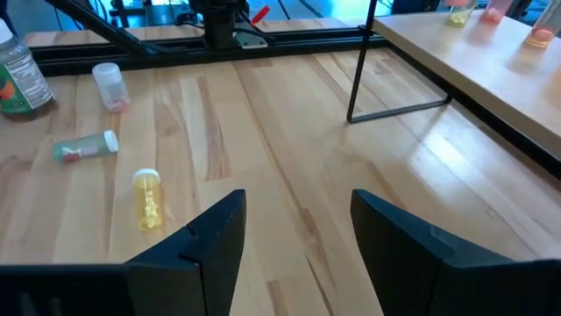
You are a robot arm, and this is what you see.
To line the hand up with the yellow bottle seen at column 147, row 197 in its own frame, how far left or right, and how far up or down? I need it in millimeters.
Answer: 148 mm to the left, 91 mm down
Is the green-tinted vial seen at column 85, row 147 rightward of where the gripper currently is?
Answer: No
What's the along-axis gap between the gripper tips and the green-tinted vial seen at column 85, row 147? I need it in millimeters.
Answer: 217 mm
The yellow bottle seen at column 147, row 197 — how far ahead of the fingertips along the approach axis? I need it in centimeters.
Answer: 16.5 cm
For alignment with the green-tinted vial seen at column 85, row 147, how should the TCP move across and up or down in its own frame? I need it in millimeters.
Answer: 238 mm to the left, 53 mm down
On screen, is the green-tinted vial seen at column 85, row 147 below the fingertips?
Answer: No
